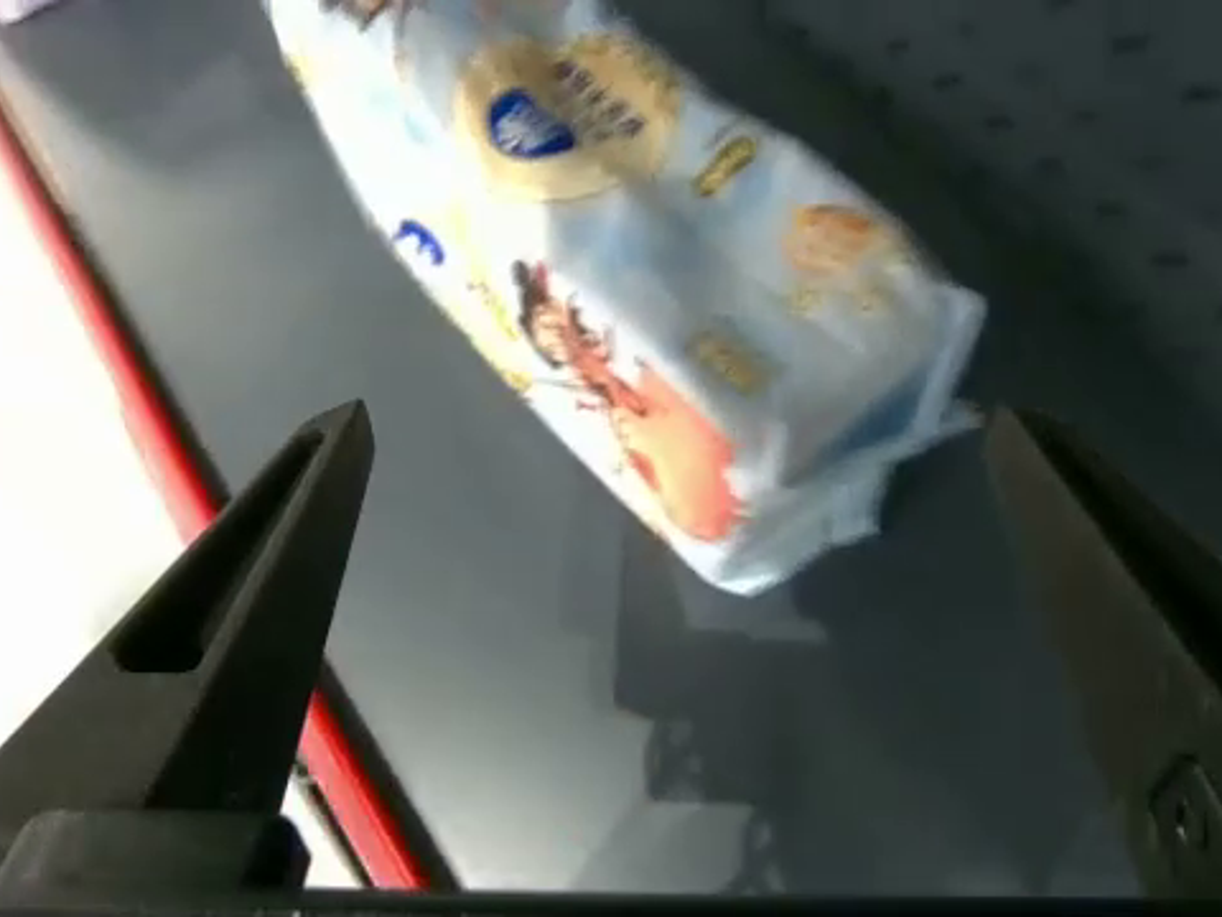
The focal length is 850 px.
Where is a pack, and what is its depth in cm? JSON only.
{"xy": [640, 281], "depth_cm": 19.2}
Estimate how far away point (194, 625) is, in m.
0.092
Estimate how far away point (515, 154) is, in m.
0.203
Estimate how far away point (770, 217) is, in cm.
19.7
